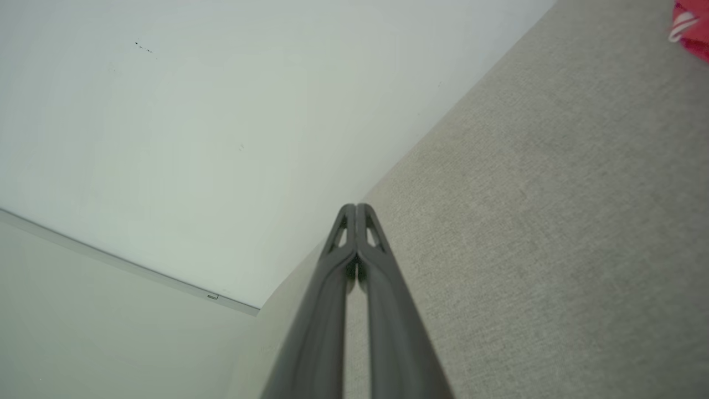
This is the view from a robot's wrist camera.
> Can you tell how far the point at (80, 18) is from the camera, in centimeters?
Roughly 50.5 centimeters from the viewpoint.
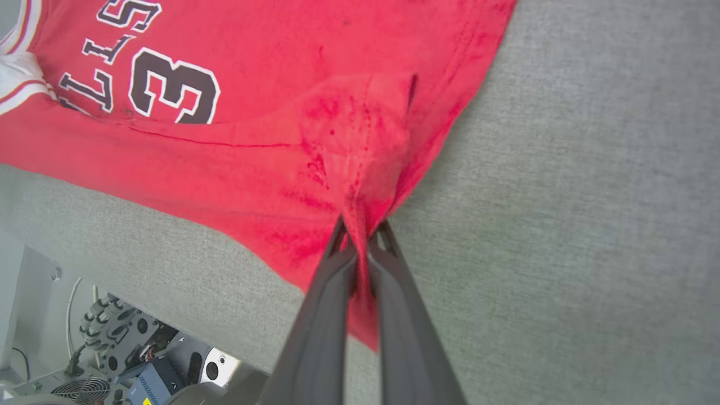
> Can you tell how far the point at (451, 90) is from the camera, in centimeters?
Roughly 13.1 centimeters from the viewpoint.
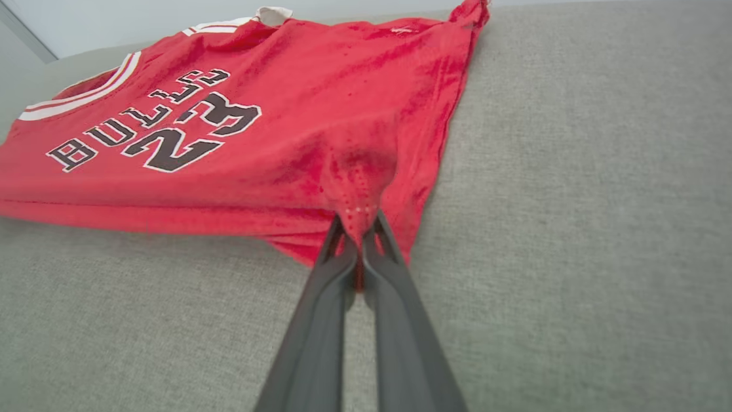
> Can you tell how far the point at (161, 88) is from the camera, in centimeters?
Roughly 30.1 centimeters from the viewpoint.
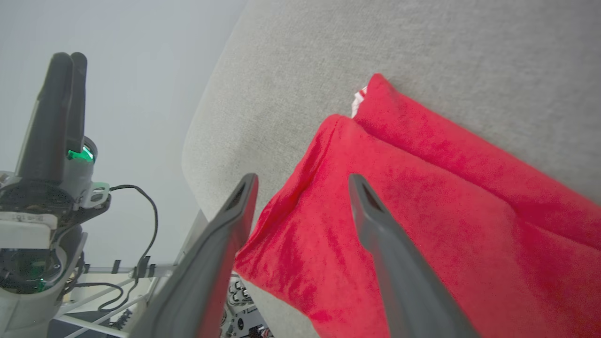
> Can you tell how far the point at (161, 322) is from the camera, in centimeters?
Roughly 5.1 centimeters from the viewpoint.
